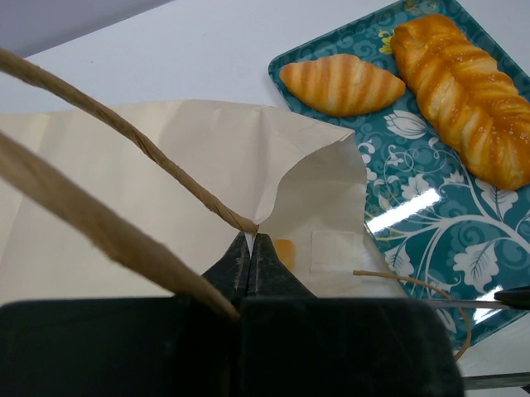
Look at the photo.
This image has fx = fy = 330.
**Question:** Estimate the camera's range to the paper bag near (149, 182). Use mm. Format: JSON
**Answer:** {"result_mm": 348}

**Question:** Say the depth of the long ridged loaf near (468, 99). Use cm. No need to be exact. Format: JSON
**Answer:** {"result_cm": 35}

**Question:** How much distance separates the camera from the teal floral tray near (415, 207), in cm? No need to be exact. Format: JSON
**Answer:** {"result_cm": 35}

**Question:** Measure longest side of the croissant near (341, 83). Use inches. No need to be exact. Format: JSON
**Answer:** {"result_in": 5}

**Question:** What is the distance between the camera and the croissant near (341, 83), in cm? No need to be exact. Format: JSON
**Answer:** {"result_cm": 35}

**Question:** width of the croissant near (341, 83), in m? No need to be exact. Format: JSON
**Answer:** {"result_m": 0.07}

